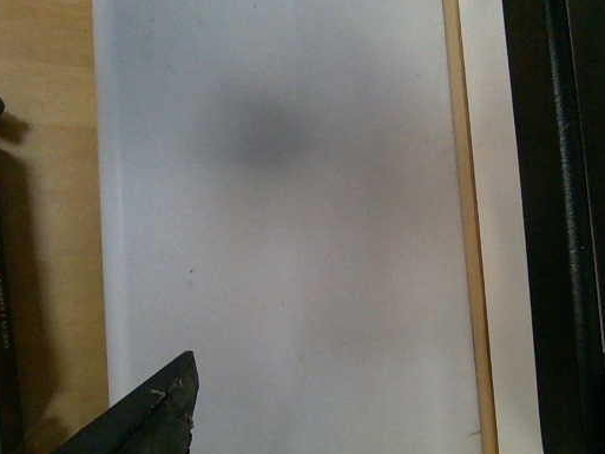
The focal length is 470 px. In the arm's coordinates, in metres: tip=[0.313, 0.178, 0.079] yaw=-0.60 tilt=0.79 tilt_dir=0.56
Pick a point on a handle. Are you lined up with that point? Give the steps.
Handle: pixel (573, 326)
Going straight down, the gripper lands at: (246, 351)
Gap right in the image ≈ 0.027 m
Gap up in the image ≈ 0.008 m
Image right, in the arm's axes = (cos(yaw), sin(yaw)) = (cos(-0.60), sin(-0.60)) = (0.825, -0.565)
Image up, in the arm's axes = (-sin(yaw), cos(yaw)) = (0.565, 0.825)
Move = gap right × image right + gap up × image up = 0.027 × (0.825, -0.565) + 0.008 × (0.565, 0.825) = (0.027, -0.009) m
Goal = tip + move = (0.313, 0.178) + (0.027, -0.009) = (0.340, 0.169) m
Length of the move = √(0.027² + (-0.009)²) = 0.028 m
Lined up (within 0.02 m)? 0.028 ≥ 0.02, so no
